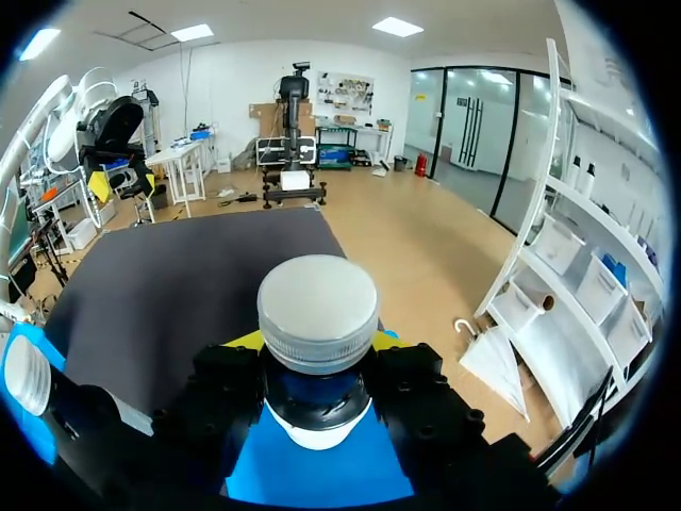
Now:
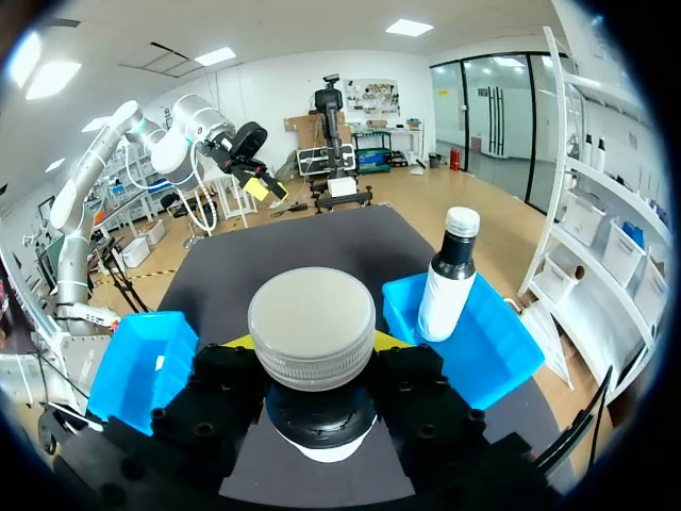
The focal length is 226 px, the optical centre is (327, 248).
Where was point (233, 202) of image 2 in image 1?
[181, 187]
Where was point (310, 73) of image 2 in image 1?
[285, 61]
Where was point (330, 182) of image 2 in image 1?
[283, 174]
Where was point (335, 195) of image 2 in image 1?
[286, 188]
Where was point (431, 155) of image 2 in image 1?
[397, 158]
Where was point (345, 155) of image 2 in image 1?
[304, 148]
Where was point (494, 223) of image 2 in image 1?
[454, 234]
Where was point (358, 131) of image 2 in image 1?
[323, 125]
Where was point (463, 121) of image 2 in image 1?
[436, 128]
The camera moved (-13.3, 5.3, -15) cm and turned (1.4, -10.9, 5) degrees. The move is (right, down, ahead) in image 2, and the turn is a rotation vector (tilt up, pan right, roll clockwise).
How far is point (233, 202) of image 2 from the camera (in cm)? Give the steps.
Match in image 1: (181, 187)
Lens distortion: too large to triangulate
Estimated depth ~ 316.5 cm
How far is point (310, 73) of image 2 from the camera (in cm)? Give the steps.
Match in image 1: (285, 61)
Lens distortion: too large to triangulate
Estimated depth ~ 320.9 cm
